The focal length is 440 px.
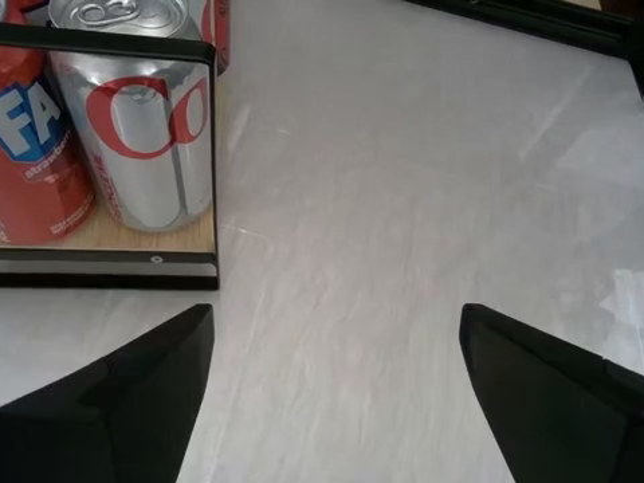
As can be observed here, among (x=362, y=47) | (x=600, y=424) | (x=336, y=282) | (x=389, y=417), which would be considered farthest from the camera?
(x=362, y=47)

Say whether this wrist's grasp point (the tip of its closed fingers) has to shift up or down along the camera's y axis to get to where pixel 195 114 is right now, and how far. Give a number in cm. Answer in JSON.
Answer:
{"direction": "up", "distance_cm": 7.8}

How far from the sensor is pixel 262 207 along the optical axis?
336 mm

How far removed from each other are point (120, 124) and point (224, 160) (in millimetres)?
176

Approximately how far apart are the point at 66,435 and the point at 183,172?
0.604 feet

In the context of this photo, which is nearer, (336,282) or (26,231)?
(26,231)

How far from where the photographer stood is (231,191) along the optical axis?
33.9 centimetres

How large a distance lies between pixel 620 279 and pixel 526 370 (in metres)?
0.347

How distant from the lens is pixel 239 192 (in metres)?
0.339

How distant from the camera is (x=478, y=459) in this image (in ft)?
0.866

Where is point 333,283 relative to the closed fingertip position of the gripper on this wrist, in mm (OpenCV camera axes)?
(5, 10, 201)

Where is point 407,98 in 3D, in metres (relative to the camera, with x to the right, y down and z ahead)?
(0.085, -0.144, 0.444)

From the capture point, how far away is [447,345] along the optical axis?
0.989 ft

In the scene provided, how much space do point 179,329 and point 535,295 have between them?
1.041 ft

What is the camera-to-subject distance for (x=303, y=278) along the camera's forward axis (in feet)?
1.012

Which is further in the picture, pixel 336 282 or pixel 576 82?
pixel 576 82

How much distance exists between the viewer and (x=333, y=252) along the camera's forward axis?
32.5cm

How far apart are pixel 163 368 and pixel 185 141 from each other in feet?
0.495

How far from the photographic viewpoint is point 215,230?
0.840ft

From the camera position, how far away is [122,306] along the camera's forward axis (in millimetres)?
272

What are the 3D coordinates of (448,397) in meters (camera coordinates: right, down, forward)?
(0.080, 0.100, 0.281)

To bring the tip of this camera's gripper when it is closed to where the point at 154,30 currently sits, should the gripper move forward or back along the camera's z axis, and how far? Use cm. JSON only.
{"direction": "forward", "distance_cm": 5.0}

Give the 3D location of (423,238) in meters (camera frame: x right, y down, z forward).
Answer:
(0.079, -0.003, 0.349)

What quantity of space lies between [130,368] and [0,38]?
0.127 metres

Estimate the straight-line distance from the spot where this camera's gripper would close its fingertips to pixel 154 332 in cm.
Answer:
4.4

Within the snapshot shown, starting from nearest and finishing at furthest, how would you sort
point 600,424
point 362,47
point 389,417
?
point 600,424
point 389,417
point 362,47
